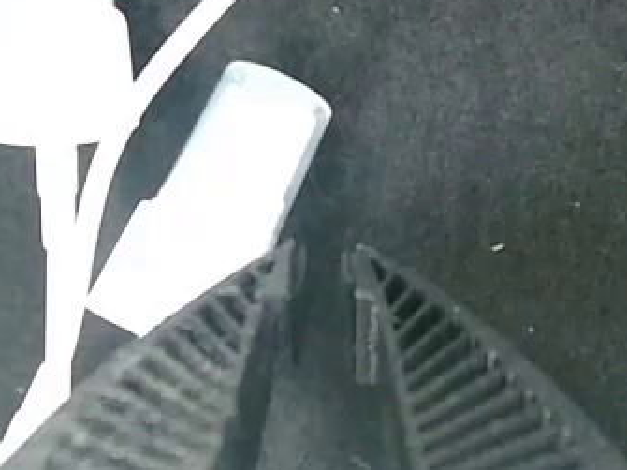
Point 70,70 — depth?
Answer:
It's roughly 12.4 cm from the lens.
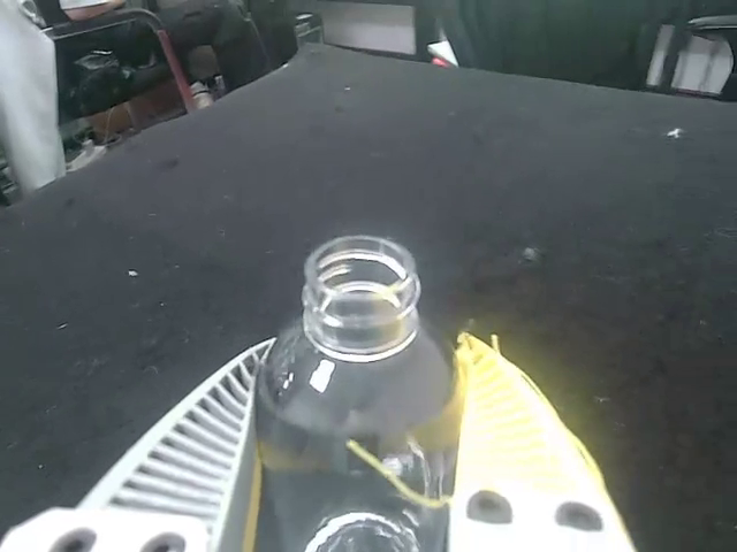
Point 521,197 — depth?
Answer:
It's roughly 31.5 cm from the lens.
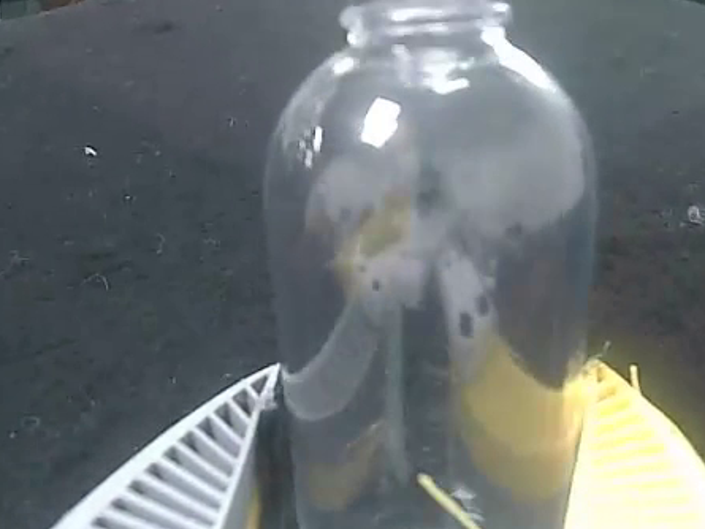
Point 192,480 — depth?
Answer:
It's roughly 9.7 cm from the lens.
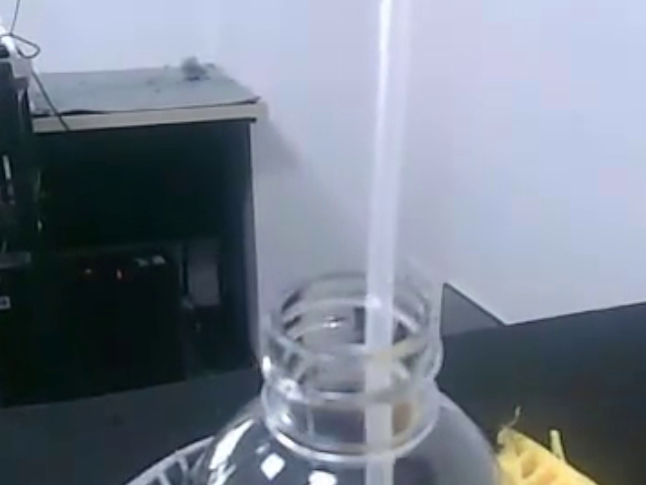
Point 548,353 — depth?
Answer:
It's roughly 54.4 cm from the lens.
